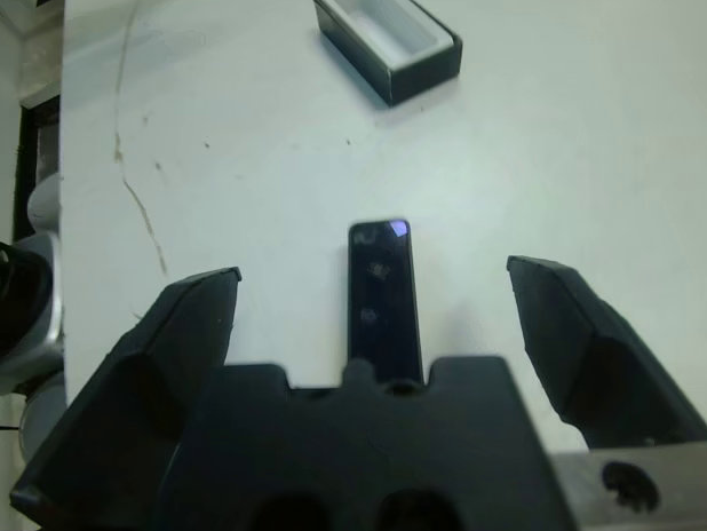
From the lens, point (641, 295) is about 0.13 meters away.
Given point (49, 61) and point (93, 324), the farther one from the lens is point (49, 61).
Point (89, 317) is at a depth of 0.17 meters.
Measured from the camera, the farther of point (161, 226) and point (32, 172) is point (32, 172).
